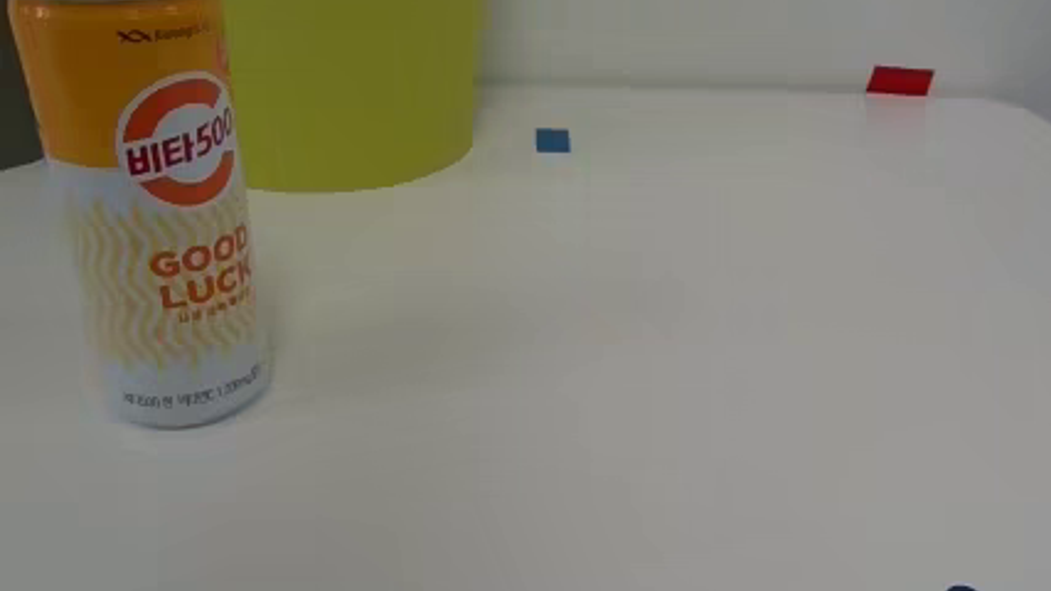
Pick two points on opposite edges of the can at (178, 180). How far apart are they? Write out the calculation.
Physical size ≈ 4.6 cm
Opposite edges: (66, 201), (240, 169)
Apparent size = √((240 - 66)² + (201 - 169)²) = 177 px
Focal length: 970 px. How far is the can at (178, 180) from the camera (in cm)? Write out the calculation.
Distance from the camera = focal length · physical size / apparent size = 970 · 4.6 / 177 = 25.2 cm
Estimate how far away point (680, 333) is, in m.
0.368
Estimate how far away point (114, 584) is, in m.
0.244
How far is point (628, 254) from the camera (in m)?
0.424
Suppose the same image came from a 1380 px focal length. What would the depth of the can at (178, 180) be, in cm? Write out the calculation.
Distance from the camera = focal length · physical size / apparent size = 1380 · 4.6 / 177 = 35.9 cm
